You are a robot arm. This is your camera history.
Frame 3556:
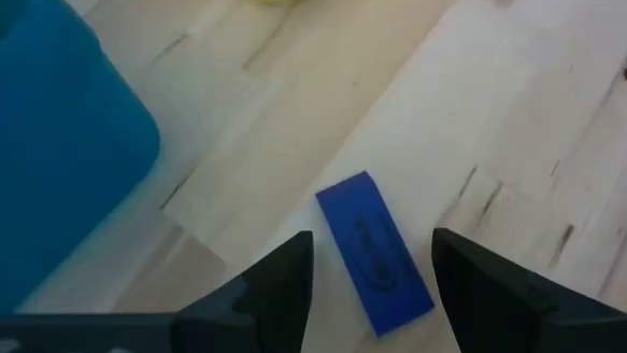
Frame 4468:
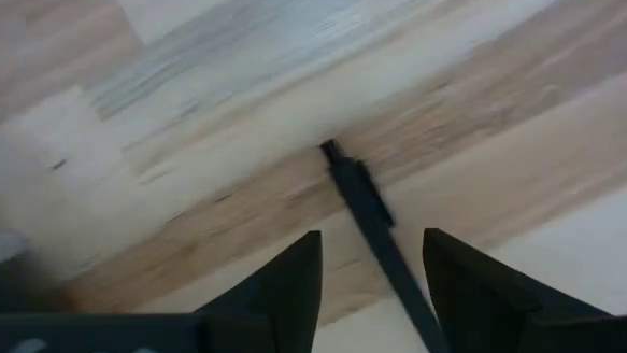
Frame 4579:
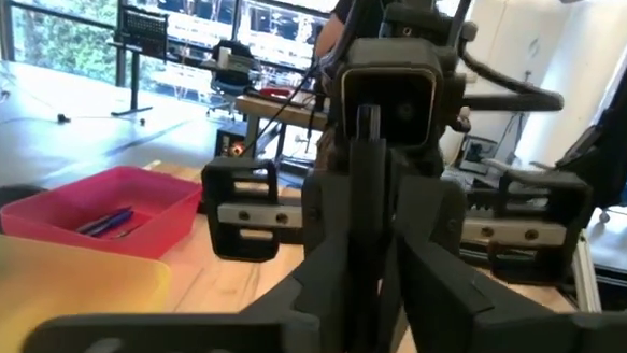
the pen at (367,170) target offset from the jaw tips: left 2 millimeters / up 26 millimeters / back 5 millimeters
